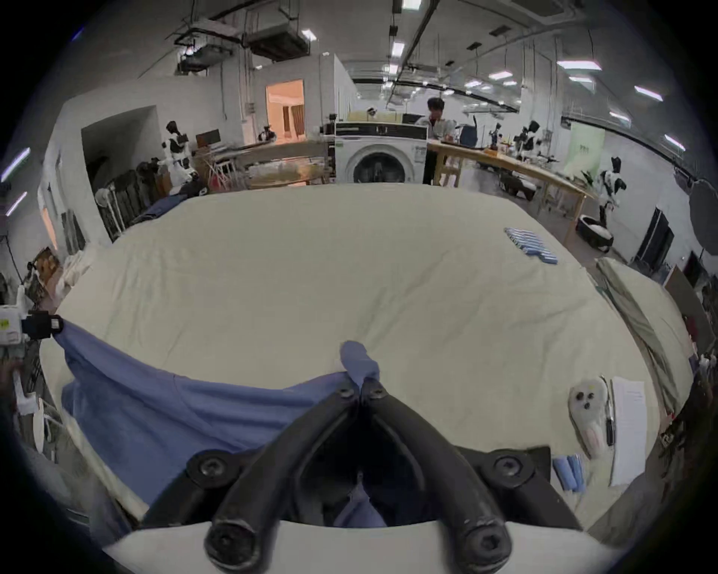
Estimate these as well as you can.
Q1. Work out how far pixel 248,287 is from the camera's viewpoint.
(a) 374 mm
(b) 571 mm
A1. a

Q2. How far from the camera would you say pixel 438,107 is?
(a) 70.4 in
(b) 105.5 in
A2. a

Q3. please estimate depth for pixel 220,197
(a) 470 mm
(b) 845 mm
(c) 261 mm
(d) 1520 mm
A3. b

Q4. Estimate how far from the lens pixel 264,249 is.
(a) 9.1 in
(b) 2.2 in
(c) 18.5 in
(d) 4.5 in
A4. c

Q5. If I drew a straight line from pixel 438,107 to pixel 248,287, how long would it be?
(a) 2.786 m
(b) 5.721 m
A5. a

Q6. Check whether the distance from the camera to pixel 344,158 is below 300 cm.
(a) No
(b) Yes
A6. b

